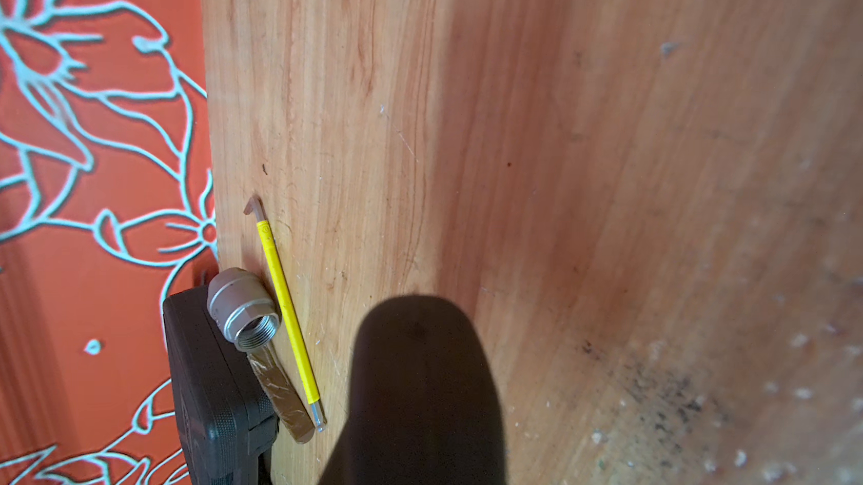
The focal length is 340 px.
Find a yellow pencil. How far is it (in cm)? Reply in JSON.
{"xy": [253, 208], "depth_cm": 30.8}
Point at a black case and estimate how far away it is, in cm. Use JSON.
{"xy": [226, 417], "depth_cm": 30.4}
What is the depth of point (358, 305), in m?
0.206
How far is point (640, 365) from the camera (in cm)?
9.8
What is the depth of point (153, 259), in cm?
42.9
